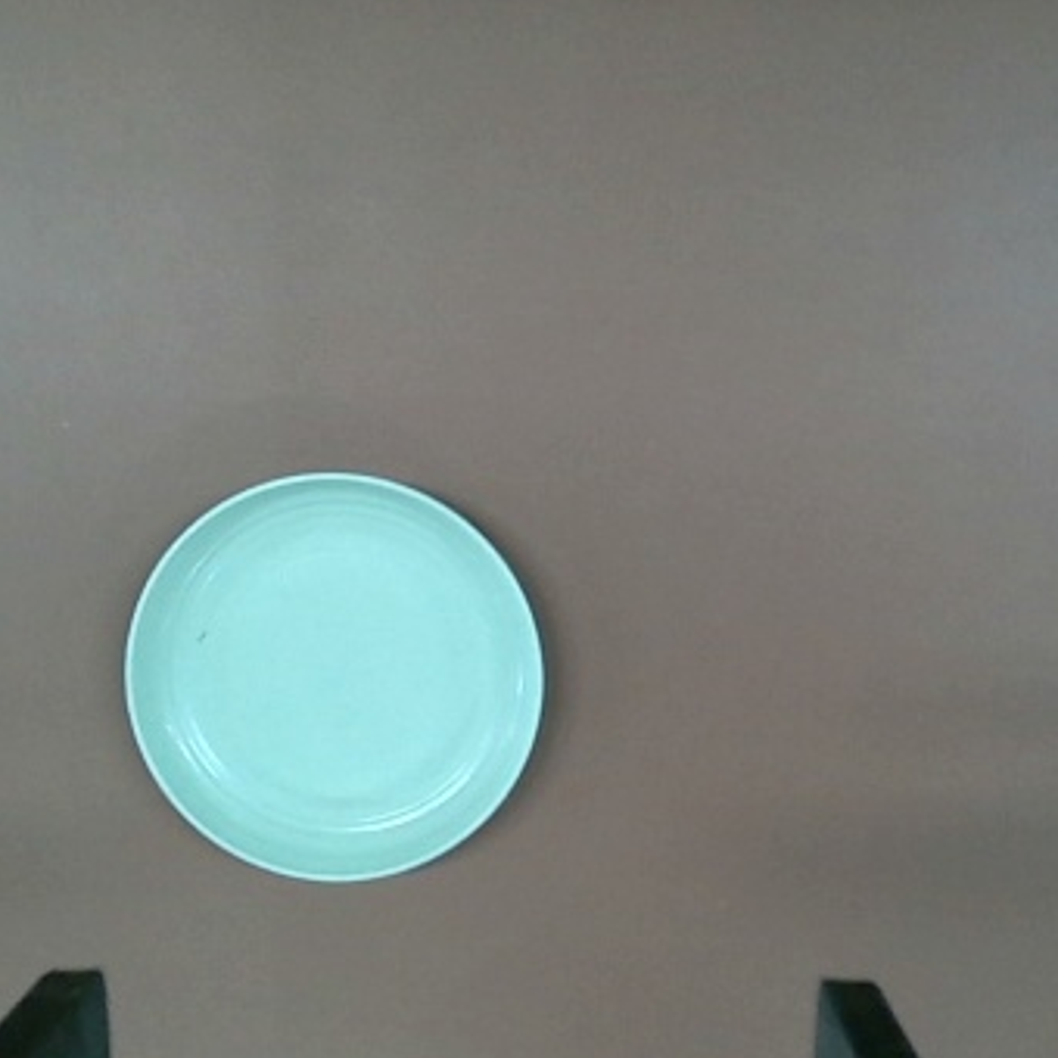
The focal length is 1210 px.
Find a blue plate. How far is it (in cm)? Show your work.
Pixel: (334, 673)
Endpoints: (187, 531), (480, 823)
Size in the image = √((480 - 187)² + (823 - 531)²) = 414 px
Physical size ≈ 19.8 cm
Depth = focal length · physical size / size in the image = 1210 · 19.8 / 414 = 57.9 cm
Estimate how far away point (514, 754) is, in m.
0.583
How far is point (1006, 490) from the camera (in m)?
0.587
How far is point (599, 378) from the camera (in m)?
0.581
